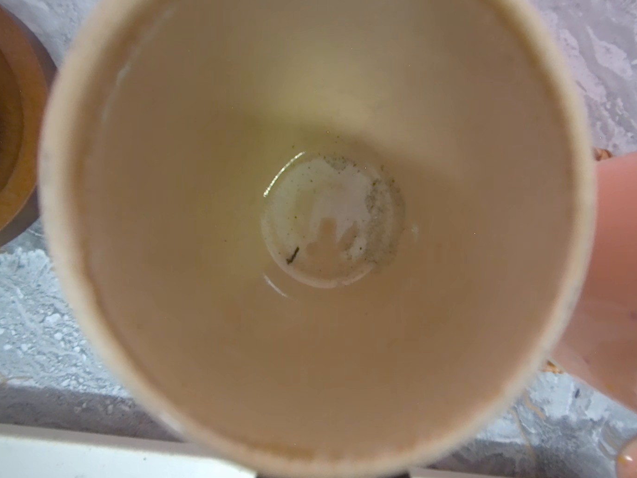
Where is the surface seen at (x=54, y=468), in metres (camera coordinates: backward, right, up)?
(-0.142, -0.115, -0.094)

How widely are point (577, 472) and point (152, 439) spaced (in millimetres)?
213

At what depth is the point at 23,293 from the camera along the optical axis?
143 millimetres

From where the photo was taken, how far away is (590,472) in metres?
0.159

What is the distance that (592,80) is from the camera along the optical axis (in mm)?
154

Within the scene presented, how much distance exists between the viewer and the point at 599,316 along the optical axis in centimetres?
8.9

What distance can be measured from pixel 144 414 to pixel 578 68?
0.263 metres

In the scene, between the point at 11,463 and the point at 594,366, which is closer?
the point at 594,366

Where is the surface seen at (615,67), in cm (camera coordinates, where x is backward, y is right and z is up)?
(-15.4, 15.4, 8.3)

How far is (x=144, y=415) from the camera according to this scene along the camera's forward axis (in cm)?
14.7

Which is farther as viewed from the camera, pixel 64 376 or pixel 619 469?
pixel 64 376

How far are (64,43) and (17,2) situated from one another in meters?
0.024

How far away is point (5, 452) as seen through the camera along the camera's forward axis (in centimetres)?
14.0

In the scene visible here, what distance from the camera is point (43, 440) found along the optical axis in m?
0.140

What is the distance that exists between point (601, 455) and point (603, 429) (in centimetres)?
1.3

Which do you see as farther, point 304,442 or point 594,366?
point 594,366

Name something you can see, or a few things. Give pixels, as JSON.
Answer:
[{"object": "cream-yellow cup", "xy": [319, 208]}]

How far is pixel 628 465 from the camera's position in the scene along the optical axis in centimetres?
10.9
